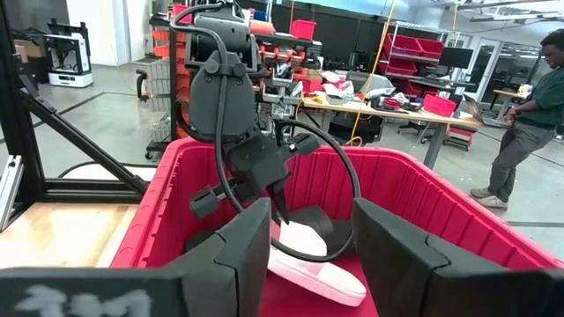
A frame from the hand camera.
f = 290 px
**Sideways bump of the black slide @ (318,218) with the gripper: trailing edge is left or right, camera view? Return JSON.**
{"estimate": "left"}

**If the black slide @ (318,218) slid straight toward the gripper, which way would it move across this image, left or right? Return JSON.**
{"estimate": "left"}

